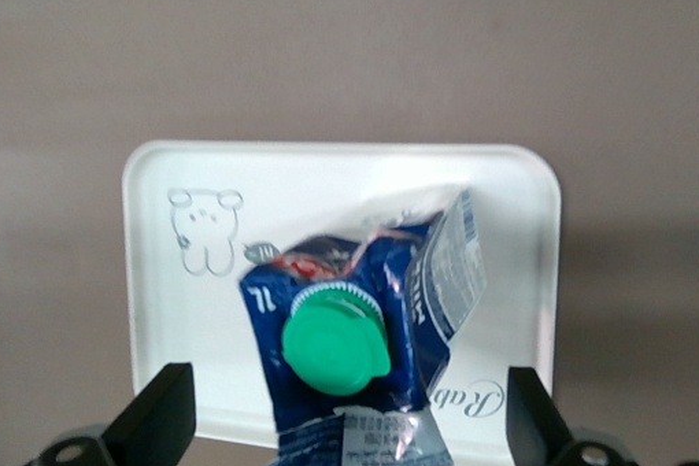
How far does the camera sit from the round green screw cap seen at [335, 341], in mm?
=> about 175 mm
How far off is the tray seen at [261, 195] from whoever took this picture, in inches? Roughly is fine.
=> about 15 in
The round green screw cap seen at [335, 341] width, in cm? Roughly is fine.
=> about 4 cm
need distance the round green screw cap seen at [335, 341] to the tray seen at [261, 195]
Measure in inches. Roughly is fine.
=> about 9 in
